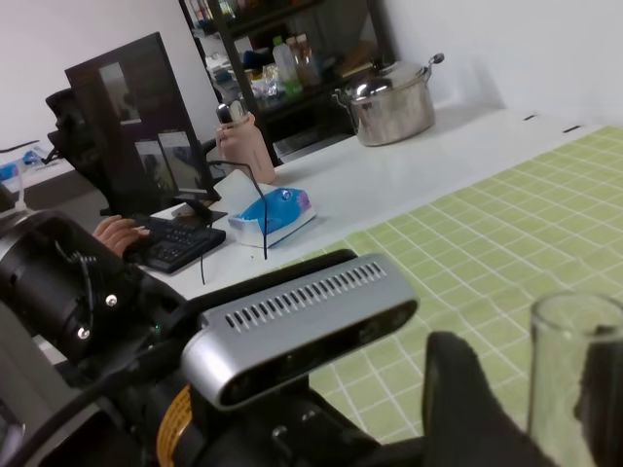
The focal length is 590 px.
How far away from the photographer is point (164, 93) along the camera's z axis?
1158mm

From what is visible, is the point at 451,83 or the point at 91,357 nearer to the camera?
the point at 91,357

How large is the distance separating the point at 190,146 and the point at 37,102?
1.94 m

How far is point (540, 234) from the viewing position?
2.603 feet

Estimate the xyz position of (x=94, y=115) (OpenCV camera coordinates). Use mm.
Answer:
(-507, -330, 1464)

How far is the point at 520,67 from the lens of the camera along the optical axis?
1264mm

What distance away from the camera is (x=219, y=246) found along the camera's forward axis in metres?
1.18

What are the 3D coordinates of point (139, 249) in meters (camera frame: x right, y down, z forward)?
(-0.340, 0.000, 1.247)

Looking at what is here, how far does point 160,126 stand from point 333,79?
1.00 m

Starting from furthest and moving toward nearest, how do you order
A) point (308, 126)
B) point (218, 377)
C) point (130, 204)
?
point (308, 126) → point (130, 204) → point (218, 377)

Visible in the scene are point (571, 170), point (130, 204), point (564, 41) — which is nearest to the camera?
point (571, 170)

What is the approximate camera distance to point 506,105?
1.38 meters

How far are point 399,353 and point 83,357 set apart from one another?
0.41 meters

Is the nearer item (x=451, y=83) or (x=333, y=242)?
(x=333, y=242)

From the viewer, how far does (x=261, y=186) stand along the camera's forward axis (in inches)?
48.15

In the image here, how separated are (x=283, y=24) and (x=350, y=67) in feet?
1.23

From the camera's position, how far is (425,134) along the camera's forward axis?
1420mm

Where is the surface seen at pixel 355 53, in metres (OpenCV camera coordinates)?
(0.197, -0.705, 2.140)

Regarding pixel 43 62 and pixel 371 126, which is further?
pixel 43 62

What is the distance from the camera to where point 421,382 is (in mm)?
606

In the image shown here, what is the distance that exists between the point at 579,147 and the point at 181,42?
7.962ft

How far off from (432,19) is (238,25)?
2.030ft

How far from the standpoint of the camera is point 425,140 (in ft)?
4.53
